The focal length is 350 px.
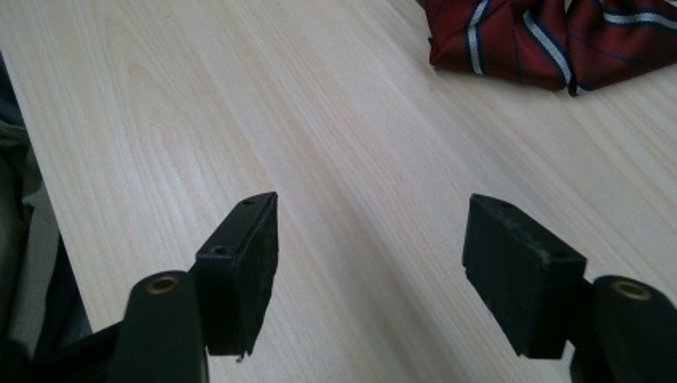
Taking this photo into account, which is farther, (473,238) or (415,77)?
(415,77)

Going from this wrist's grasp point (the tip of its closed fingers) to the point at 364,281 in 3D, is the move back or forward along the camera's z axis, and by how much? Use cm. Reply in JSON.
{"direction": "forward", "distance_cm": 4.6}

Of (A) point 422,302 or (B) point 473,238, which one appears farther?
(A) point 422,302

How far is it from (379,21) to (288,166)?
0.328ft

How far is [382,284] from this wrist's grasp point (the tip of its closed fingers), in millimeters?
58

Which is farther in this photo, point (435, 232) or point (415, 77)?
point (415, 77)

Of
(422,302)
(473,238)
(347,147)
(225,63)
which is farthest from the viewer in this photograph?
(225,63)

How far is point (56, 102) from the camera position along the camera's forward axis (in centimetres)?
20.2

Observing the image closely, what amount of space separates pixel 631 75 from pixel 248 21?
0.205m

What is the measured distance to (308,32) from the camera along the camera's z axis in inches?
7.87

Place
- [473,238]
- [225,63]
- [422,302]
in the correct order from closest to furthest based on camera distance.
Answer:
1. [473,238]
2. [422,302]
3. [225,63]

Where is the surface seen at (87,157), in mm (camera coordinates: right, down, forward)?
(-138, -19, 189)

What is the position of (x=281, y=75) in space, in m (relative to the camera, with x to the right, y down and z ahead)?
(-0.031, -0.064, 0.193)

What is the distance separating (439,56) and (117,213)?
0.600 feet

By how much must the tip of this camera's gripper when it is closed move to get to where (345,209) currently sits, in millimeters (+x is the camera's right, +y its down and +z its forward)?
(-5, 2, 56)

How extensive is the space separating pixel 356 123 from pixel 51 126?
174 millimetres

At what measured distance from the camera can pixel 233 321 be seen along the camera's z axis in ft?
0.234

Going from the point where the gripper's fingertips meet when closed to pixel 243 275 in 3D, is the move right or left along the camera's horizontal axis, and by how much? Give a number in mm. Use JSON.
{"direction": "left", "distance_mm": 29}

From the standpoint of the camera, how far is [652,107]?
0.170m

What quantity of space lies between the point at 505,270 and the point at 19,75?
280 mm

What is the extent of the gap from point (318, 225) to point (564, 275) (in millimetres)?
114

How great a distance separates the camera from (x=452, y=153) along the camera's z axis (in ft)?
0.563

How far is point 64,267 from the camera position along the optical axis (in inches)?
9.57

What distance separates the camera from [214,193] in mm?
176

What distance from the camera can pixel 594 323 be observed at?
0.061 m

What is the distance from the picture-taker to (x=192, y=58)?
0.202 m

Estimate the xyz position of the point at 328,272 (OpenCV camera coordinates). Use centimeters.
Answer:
(-0.5, 3.7, 16.1)
